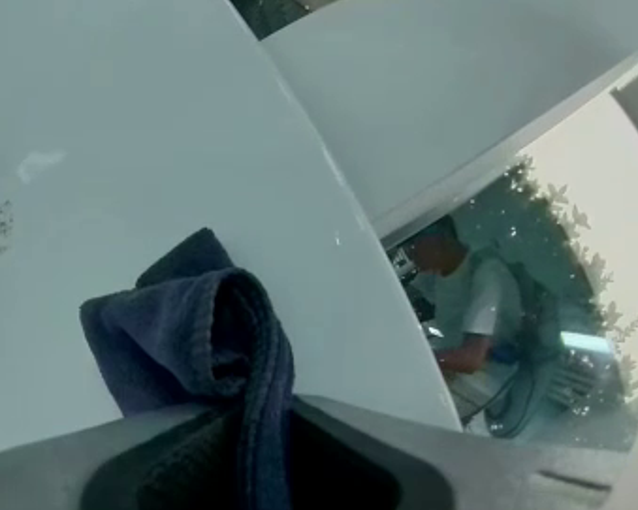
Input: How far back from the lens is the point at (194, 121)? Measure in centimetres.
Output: Looks like 13cm.
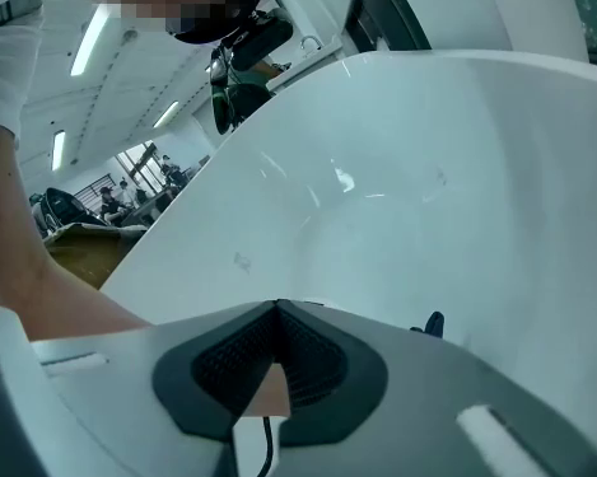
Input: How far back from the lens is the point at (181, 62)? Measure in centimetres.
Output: Looks like 258cm.
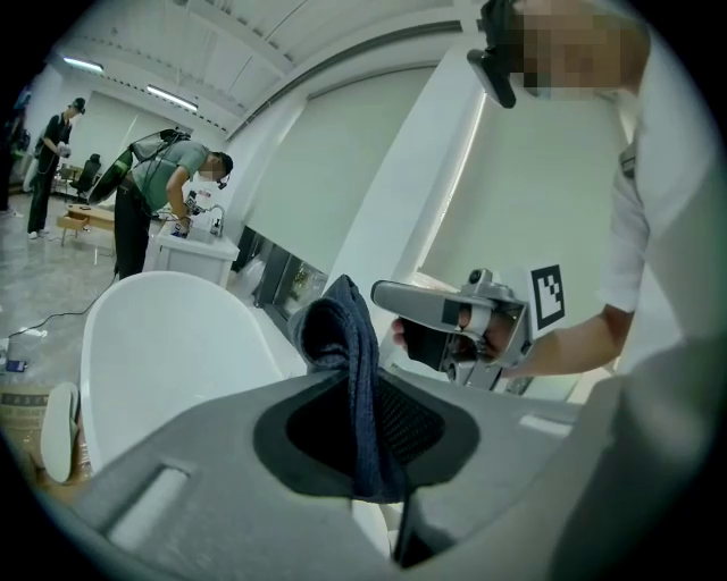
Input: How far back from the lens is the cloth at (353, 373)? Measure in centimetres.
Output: Looks like 9cm.
